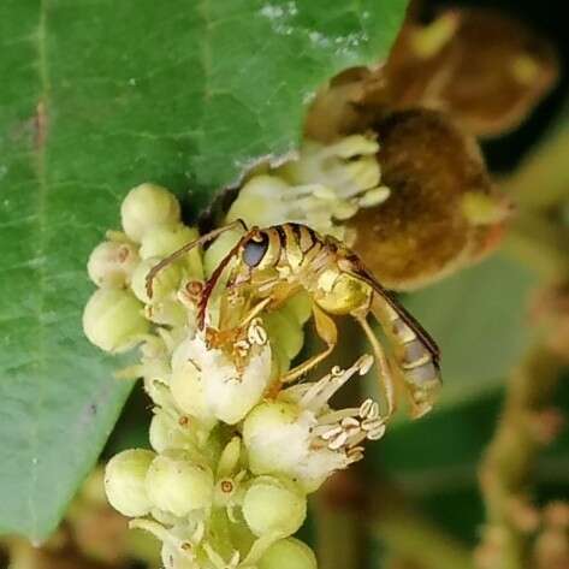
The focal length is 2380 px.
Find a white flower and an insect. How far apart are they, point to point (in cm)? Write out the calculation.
White flower: at (310, 430), depth ~ 9.8 cm
Insect: at (330, 295), depth ~ 10.3 cm
Gap in the image plane ~ 0.6 cm
Depth gap = 10.3 - 9.8 = 0.5 cm
Total distance = sqrt(gap in the image plane**2 + depth gap**2) = sqrt(0.6**2 + 0.5**2) = 0.8 cm
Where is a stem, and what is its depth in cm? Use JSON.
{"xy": [516, 458], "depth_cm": 12.8}
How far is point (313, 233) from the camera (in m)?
0.103
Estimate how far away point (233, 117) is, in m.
0.106
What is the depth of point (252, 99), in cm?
10.6
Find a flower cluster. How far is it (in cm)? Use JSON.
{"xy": [217, 403], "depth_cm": 9.7}
